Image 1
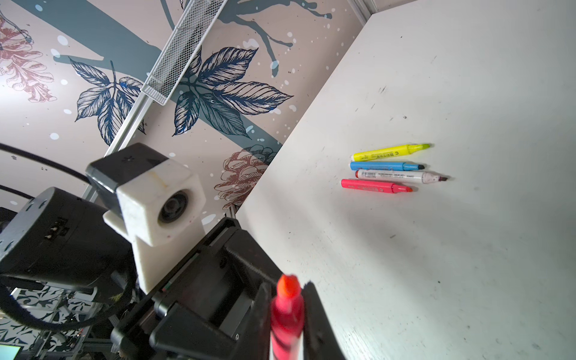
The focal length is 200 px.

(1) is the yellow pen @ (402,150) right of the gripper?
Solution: Yes.
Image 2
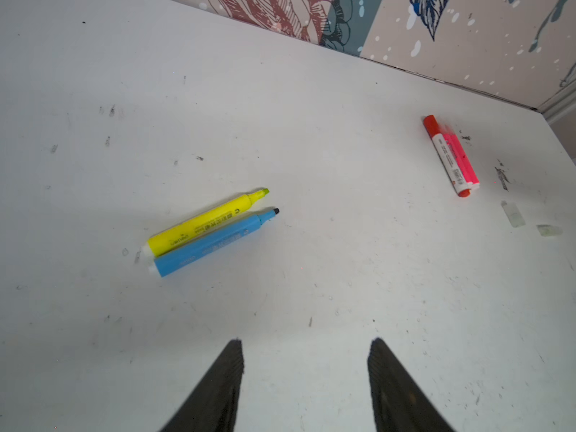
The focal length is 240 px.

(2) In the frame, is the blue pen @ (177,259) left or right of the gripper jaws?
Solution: Left.
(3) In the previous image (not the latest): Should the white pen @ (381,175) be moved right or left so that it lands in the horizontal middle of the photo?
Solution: Left.
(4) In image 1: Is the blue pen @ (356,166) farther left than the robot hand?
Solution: No.
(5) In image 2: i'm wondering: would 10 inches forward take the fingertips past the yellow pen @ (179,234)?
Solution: Yes.
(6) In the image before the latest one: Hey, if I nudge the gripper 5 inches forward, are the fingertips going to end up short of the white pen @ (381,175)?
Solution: Yes.
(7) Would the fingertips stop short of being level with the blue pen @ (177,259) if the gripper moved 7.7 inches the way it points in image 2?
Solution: No.
